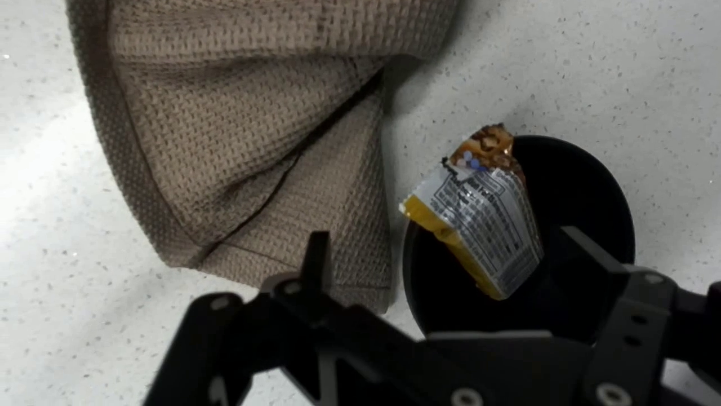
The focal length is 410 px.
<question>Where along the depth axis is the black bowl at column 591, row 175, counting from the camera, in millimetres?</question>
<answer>207 millimetres</answer>
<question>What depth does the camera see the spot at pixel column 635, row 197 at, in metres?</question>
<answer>0.284 metres</answer>
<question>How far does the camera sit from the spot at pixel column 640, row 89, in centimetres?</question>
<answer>27.4 centimetres</answer>
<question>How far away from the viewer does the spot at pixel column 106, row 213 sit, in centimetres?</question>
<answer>21.8 centimetres</answer>
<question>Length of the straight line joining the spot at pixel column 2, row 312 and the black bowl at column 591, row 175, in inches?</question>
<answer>12.3 inches</answer>
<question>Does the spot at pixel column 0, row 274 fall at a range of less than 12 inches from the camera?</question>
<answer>yes</answer>
